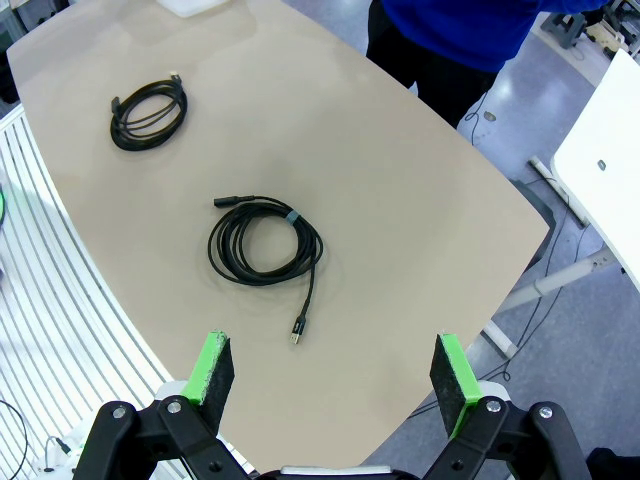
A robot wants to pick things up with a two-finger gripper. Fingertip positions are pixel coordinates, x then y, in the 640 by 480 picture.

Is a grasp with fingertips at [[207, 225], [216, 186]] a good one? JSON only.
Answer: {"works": false, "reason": "off_balance"}

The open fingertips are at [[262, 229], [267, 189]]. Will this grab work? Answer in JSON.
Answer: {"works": true}

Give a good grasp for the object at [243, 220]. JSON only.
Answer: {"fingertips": [[226, 287], [251, 239]]}

